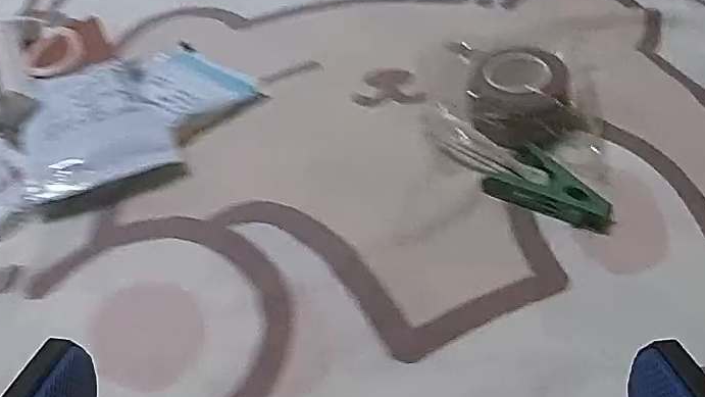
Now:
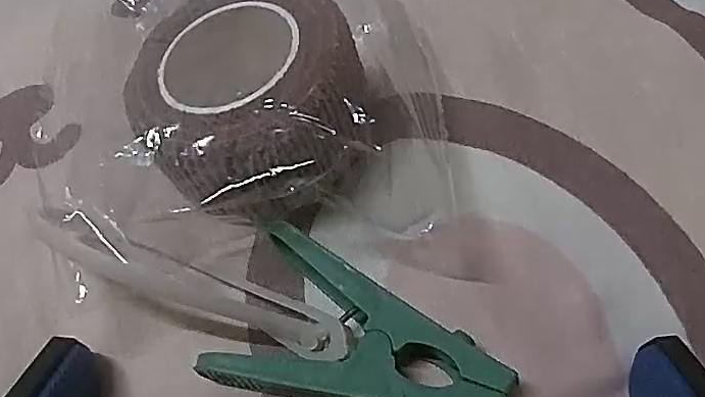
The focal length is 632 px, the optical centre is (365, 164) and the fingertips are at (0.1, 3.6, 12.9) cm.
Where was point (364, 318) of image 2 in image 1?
[555, 177]
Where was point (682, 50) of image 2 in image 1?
out of view
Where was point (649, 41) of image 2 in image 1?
out of view
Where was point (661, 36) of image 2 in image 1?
out of view
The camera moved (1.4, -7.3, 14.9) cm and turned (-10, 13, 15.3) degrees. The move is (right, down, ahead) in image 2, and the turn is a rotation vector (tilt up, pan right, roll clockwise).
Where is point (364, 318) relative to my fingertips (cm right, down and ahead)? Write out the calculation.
Match in image 1: (555, 177)
Lens distortion: small
Without the rotation = (555, 177) rotated by (10, -13, -15.3) degrees = (392, 38)
Disparity in y = 38 - 318 = -280 px
Pixels from centre = 38 - 164 = -126 px
Depth = (focal length * move down - pixels from centre * move ahead) / disparity = (632 * (-7.3) - (-126) * 14.9) / (-280) = (-4613.6 - (-1877.4)) / (-280) = -2736.2 / (-280) = 9.8 cm
Right of the camera = (x - centre x) * depth / focal length = (364 - 365) * 9.8 / 632 = 0.0 cm
Down from the camera = (y - centre y) * depth / focal length = (318 - 164) * 9.8 / 632 = 2.4 cm
From the fingertips = (right, down, depth) - fingertips = (0.0, 2.4, 9.8) - (0.1, 3.6, 12.9) = (-0.1, -1.2, -3.1) cm
Would closing now pinch that exact spot? no
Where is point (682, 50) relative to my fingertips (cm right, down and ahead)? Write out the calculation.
Match in image 1: out of view, so can't triangulate
Depth ~ 13.8 cm
Right of the camera ~ 7.7 cm
Down from the camera ~ -2.8 cm
From the fingertips = (right, down, depth) - fingertips = (7.7, -2.8, 13.8) - (0.1, 3.6, 12.9) = (7.6, -6.4, 0.9) cm
Would closing now pinch that exact spot? no
